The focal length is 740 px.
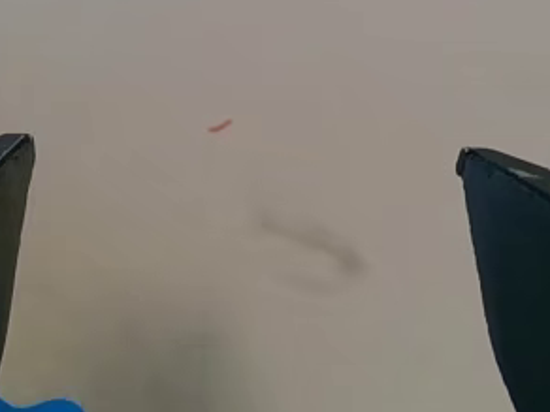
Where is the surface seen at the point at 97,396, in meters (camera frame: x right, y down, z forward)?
(-0.039, 0.041, 0.163)

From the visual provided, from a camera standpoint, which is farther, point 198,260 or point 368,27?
point 368,27

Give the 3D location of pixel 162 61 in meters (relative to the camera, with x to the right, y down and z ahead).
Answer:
(-0.036, -0.047, 0.235)

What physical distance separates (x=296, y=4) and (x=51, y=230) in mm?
127

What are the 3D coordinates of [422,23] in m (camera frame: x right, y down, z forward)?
(0.052, -0.065, 0.264)

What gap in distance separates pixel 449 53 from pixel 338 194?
0.258ft

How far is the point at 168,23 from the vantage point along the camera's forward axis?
24.8cm

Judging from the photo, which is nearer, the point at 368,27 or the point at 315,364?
the point at 315,364

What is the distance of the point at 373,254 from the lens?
197 millimetres

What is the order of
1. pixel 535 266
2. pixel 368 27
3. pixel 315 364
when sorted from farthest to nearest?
pixel 368 27 → pixel 315 364 → pixel 535 266

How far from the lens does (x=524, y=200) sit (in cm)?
10.6

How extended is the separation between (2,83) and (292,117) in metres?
0.090

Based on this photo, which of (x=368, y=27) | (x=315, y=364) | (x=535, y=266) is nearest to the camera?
(x=535, y=266)

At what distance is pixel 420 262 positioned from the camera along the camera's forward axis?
0.646 feet

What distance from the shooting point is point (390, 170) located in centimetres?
21.6

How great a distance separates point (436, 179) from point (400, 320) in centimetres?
4.9

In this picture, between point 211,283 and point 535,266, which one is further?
point 211,283

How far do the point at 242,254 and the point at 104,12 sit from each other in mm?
110

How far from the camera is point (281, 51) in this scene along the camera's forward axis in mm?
245

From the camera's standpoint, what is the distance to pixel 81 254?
0.608ft

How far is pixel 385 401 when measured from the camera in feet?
0.564

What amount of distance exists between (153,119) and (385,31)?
92 millimetres

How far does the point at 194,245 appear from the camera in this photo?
0.192 m
